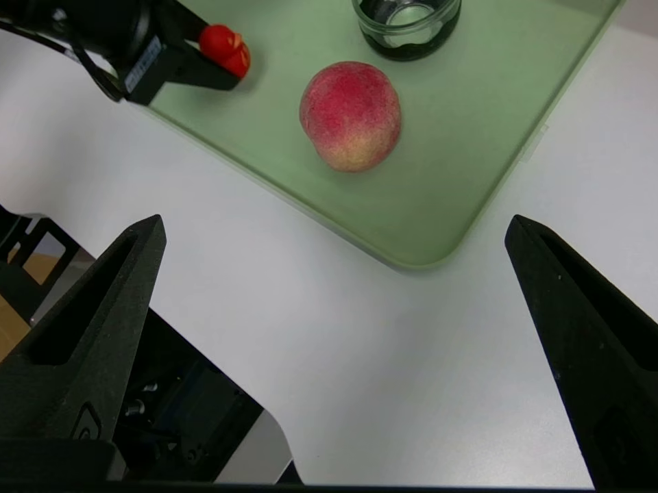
Depth of point (278, 74) from the viewer? Round it.
=> 0.39 m
Depth of point (358, 53) from the viewer? Round it.
=> 0.37 m
Depth of point (105, 339) from the viewer? Round it.
=> 0.08 m
